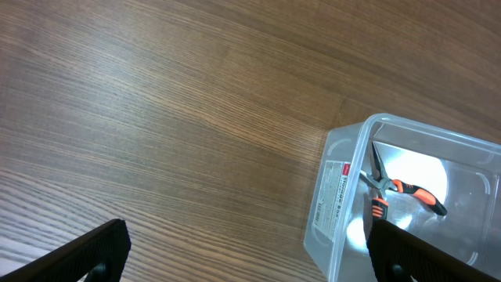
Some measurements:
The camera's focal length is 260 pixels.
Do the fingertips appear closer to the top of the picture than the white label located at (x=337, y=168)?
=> No
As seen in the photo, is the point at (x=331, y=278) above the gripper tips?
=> No
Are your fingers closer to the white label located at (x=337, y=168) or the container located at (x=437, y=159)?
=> The white label
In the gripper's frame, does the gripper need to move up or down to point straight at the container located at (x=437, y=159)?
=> Down
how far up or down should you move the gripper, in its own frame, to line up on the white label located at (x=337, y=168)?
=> Down by 7.5 centimetres
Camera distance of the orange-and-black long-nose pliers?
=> 33.5 centimetres
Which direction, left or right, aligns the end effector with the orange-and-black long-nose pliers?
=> Right
